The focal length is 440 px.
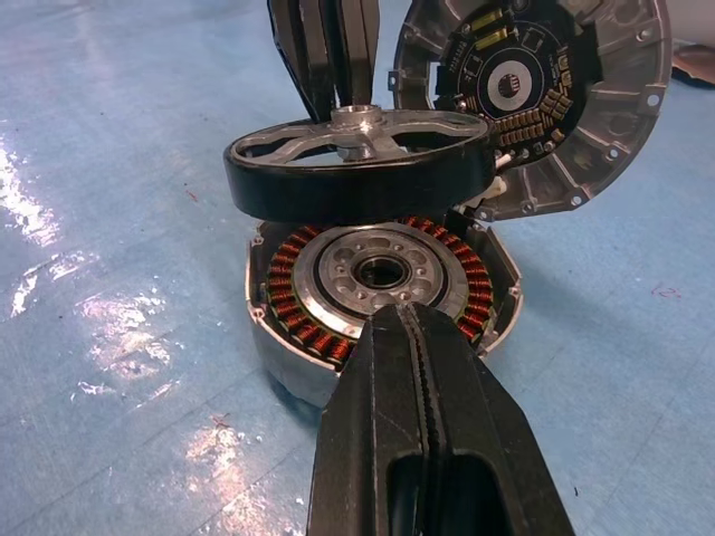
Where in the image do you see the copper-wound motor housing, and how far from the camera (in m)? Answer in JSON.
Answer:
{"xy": [380, 292], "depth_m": 0.150}

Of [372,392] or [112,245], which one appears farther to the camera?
[112,245]

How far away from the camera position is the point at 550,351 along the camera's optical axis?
169 millimetres

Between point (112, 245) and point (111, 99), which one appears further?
point (111, 99)

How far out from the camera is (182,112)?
0.30 m

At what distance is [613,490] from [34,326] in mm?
213

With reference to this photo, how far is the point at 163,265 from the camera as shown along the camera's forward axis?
19.7cm

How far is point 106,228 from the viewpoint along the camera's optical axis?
8.41 inches

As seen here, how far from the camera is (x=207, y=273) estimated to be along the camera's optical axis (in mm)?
194

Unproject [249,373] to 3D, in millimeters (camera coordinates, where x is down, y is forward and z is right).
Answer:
(38, 159, -36)

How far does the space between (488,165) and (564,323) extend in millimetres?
103

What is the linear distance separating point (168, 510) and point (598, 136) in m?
0.17

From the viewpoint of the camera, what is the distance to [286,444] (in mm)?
141

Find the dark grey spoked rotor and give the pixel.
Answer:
[360, 160]

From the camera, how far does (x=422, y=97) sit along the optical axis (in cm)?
17.1

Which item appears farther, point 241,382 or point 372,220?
point 241,382

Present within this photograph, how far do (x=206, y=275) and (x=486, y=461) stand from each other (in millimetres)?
159

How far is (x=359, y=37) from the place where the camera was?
0.15 meters

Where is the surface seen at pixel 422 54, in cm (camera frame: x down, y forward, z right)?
(-8.0, 16.4, 2.7)
